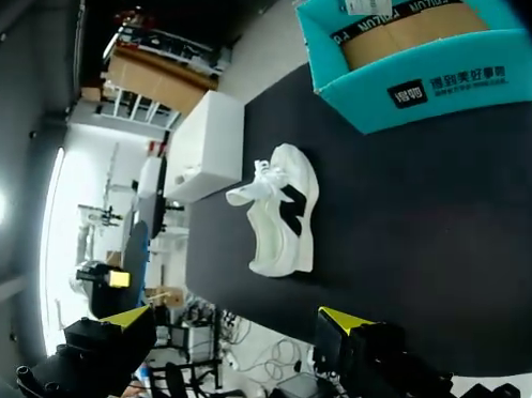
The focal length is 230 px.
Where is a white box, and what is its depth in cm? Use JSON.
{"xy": [206, 147], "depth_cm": 62.1}
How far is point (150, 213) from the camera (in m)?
1.808
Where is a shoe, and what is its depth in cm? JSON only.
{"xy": [282, 193], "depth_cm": 43.0}
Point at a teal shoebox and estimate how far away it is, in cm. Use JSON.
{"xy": [391, 85], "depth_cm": 20.6}
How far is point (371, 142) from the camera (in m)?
0.341
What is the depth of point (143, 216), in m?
2.022
